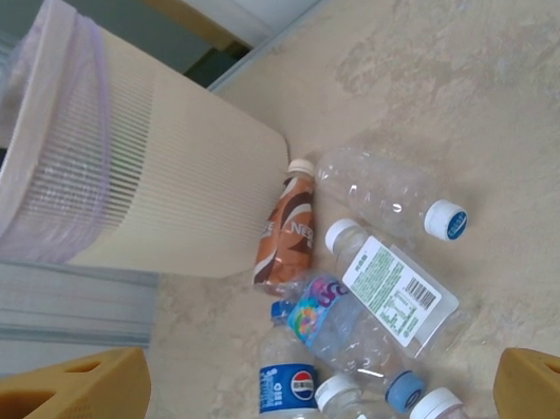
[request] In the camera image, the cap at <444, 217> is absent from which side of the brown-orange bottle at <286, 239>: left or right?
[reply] left
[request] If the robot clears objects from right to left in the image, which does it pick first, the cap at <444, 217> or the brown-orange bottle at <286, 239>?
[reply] the cap
